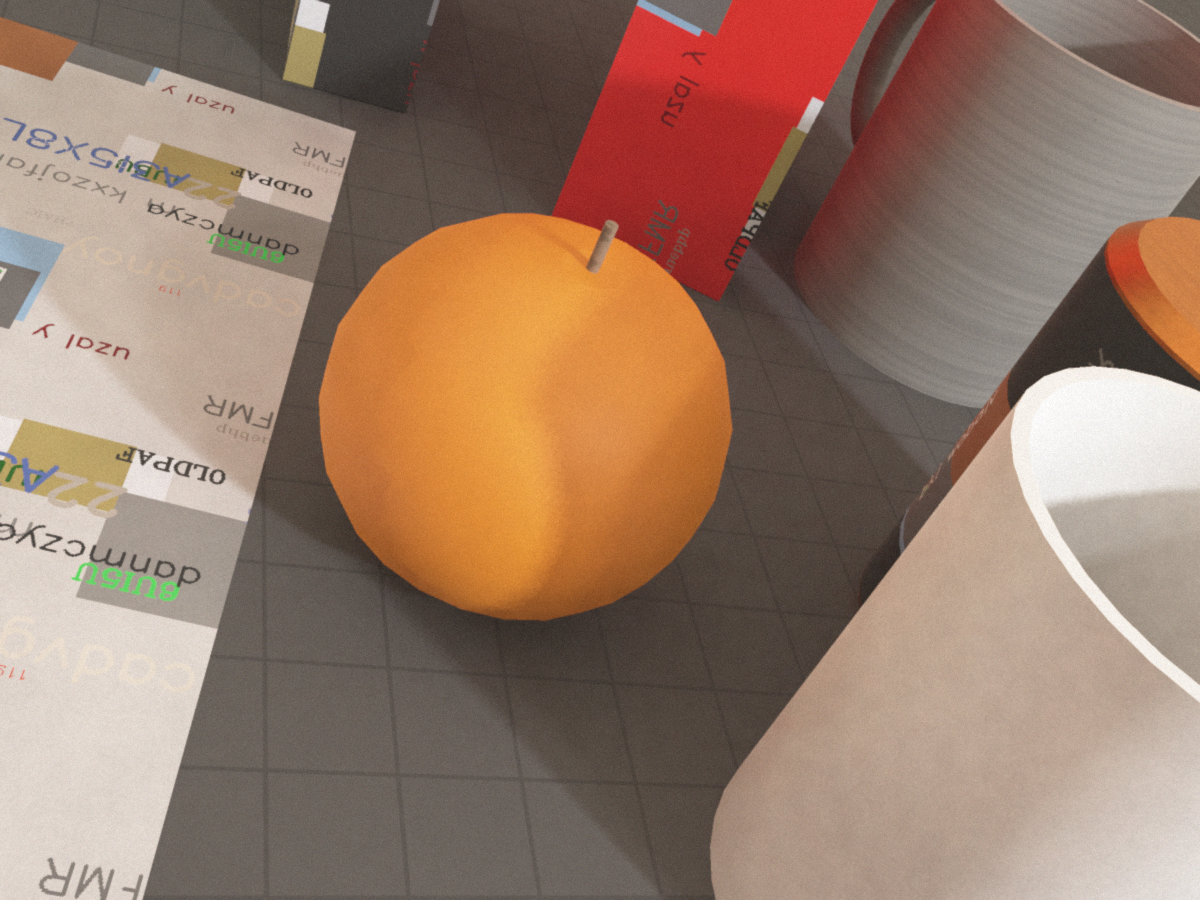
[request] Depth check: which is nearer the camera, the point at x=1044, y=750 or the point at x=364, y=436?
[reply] point at x=1044, y=750
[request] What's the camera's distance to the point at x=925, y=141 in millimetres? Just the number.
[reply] 370
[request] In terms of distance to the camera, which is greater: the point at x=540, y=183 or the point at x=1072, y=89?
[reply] point at x=540, y=183
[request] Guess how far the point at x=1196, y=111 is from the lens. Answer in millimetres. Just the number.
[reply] 340
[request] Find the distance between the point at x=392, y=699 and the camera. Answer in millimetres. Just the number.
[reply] 251
